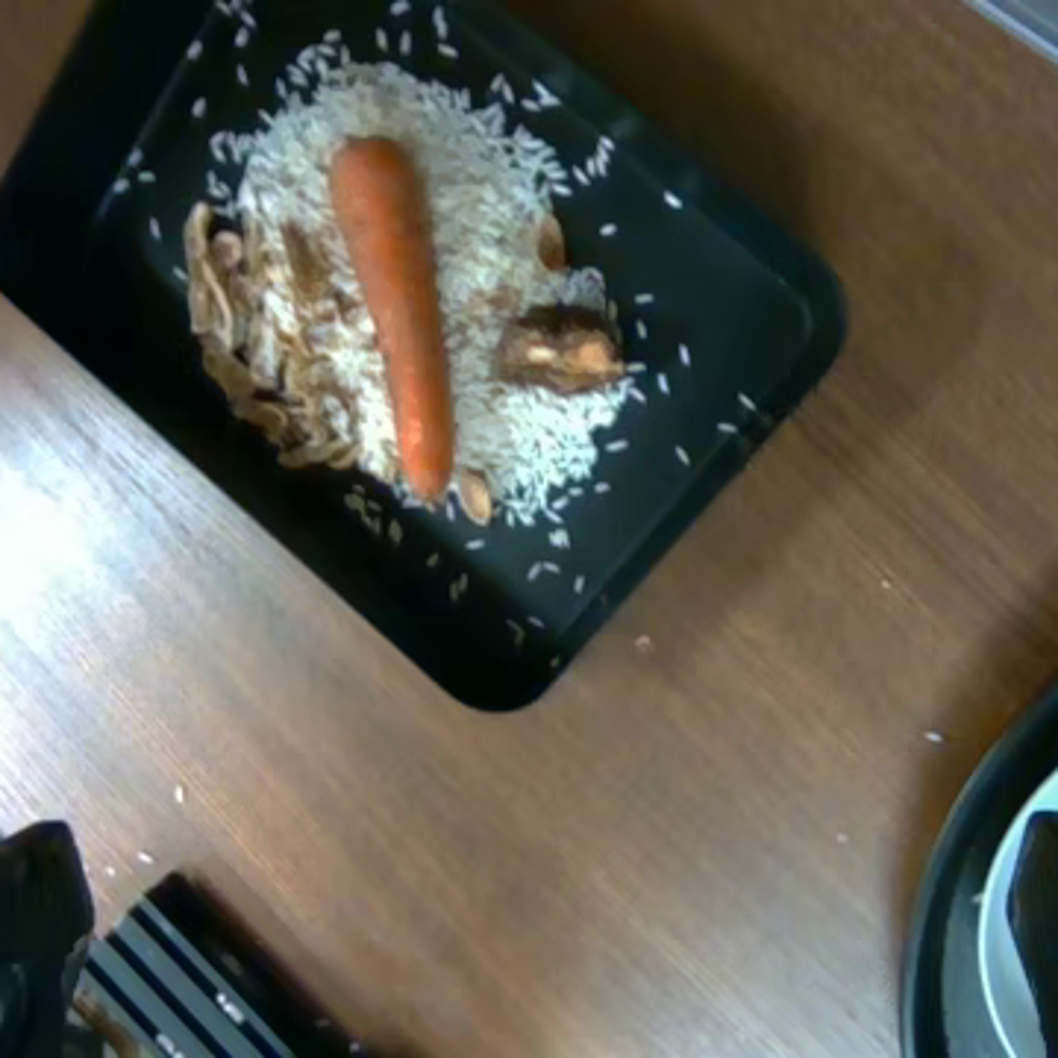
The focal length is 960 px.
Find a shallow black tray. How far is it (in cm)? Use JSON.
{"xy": [107, 174], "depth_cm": 37.2}
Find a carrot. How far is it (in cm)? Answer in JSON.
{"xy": [383, 216], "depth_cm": 32.0}
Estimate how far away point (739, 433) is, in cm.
33.2
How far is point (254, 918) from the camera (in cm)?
42.0
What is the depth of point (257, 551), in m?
0.389
